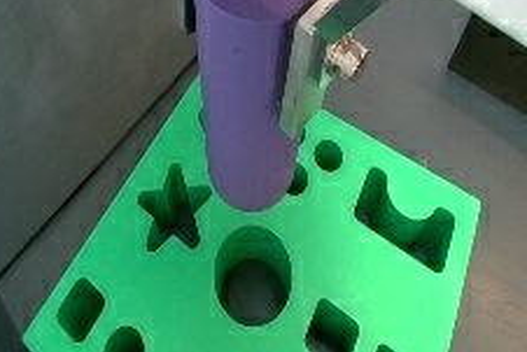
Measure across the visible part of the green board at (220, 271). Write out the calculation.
Actual span ≈ 24.5 cm
Edge pixels: (88, 242), (452, 323)
Span in pixels = sqrt((452 - 88)^2 + (323 - 242)^2) = 373 px
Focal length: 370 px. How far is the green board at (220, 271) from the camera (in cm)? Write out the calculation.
Depth = focal length * actual span / span in pixels = 370 * 24.5 / 373 = 24.3 cm
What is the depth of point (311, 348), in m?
0.266
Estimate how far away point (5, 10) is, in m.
0.306
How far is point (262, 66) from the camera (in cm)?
13.0
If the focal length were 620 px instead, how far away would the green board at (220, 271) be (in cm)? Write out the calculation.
Depth = focal length * actual span / span in pixels = 620 * 24.5 / 373 = 40.7 cm
